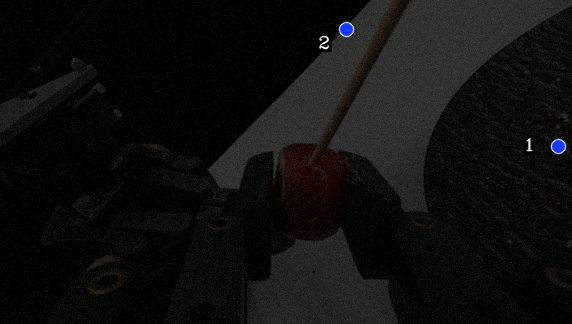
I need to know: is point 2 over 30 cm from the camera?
yes

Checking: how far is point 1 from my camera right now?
13.9 cm.

